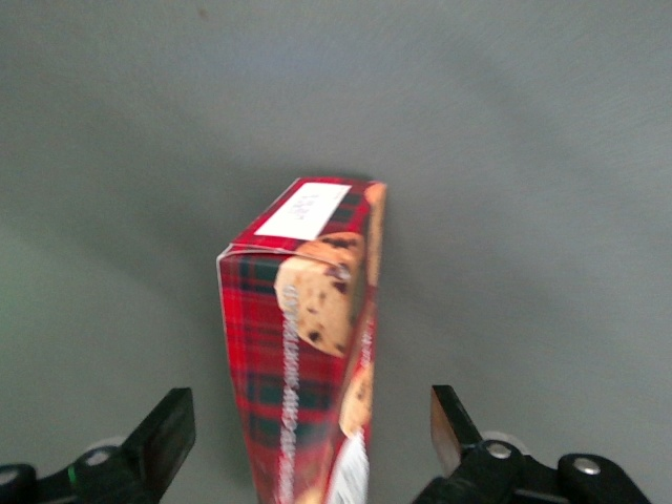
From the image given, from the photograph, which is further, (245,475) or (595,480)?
(245,475)

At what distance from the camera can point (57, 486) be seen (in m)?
0.100

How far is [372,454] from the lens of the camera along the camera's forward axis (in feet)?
0.880

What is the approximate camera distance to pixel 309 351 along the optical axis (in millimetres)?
134

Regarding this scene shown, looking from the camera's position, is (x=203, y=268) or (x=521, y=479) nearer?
(x=521, y=479)

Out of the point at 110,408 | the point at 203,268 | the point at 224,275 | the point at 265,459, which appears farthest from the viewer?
the point at 110,408

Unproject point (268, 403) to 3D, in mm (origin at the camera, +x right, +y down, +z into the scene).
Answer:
(-25, 52, 145)

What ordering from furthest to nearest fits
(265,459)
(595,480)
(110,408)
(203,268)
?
(110,408)
(203,268)
(265,459)
(595,480)

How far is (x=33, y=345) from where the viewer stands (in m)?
0.280

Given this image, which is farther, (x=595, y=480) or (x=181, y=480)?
(x=181, y=480)

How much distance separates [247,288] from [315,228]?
35mm

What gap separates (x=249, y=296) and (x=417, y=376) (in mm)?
150

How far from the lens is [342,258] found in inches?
5.07

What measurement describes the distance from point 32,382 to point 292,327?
273 millimetres

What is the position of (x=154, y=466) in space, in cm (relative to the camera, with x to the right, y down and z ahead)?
(-5.4, 6.1, 11.8)

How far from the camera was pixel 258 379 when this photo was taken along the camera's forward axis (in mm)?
142

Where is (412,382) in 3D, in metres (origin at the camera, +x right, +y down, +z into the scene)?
(0.044, 0.076, 0.246)

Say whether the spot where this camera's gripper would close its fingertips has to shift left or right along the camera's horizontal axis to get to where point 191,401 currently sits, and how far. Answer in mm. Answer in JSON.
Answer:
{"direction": "left", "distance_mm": 41}

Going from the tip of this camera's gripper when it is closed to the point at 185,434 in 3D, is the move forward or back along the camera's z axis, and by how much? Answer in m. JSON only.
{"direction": "back", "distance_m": 0.024}

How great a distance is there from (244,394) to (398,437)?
0.493ft

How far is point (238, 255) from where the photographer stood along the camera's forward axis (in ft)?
0.418

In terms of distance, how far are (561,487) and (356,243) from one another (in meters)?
0.089

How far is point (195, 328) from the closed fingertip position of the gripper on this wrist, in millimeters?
123

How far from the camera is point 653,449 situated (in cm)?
23.8

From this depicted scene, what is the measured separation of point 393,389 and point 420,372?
0.021m

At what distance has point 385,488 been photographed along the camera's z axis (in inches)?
10.98

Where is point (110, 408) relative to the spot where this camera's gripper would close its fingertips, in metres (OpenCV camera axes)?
(-0.154, 0.058, 0.130)
